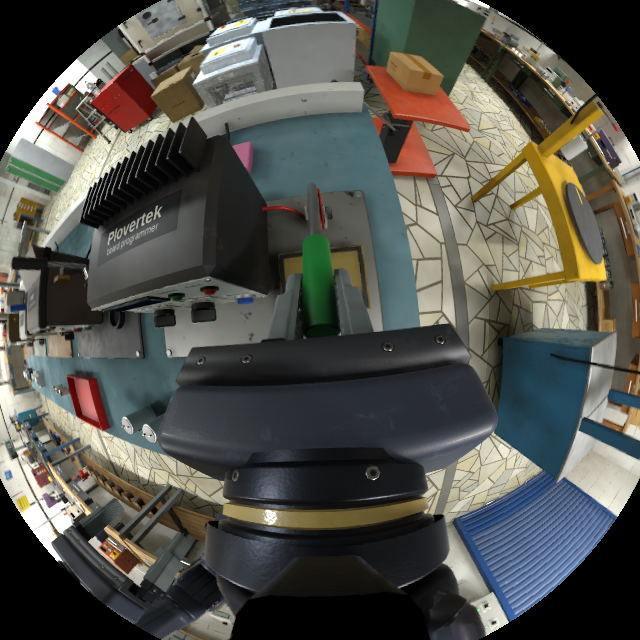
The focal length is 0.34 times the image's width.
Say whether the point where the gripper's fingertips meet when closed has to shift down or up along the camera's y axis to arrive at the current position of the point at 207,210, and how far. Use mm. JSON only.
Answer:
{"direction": "up", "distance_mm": 64}

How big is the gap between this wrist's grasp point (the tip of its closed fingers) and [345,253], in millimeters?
153

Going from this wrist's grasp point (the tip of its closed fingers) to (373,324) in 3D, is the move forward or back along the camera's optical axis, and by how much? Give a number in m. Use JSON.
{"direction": "forward", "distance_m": 0.157}

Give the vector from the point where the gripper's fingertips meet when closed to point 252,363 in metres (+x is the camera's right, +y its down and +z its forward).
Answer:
(-0.023, 0.044, -0.089)

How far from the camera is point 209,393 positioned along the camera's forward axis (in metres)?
0.062

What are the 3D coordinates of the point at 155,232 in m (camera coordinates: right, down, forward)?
(-0.155, -0.082, 0.149)

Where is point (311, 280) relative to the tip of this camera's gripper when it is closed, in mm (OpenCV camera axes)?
(-5, 3, -25)

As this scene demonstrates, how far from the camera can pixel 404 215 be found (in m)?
1.157

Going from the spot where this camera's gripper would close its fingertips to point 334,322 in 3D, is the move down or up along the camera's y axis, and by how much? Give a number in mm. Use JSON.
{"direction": "down", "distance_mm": 30}

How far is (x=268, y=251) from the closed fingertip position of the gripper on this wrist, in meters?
0.191

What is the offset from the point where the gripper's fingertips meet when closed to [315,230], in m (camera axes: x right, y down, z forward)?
(-0.003, -0.048, 0.011)

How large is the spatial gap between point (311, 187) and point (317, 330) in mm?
194

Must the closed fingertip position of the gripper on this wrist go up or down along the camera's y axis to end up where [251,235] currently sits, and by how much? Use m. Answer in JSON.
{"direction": "up", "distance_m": 0.075}

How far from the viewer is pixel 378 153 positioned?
12.68 inches

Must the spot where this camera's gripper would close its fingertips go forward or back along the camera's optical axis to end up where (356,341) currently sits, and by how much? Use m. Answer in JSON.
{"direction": "back", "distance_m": 0.086}

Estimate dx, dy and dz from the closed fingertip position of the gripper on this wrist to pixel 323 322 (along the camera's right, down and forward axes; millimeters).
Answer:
(2, 30, -43)

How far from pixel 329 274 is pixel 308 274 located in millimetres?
14

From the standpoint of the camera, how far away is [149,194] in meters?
0.151

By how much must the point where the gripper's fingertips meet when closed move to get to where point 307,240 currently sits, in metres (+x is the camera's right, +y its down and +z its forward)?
(-0.009, -0.034, -0.001)

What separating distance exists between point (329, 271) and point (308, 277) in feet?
0.051
